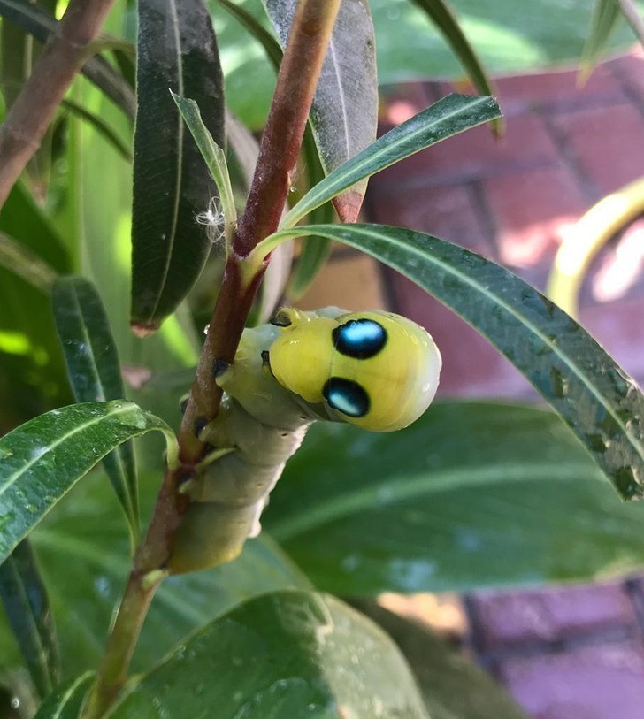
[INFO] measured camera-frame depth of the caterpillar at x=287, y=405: 18.4 centimeters
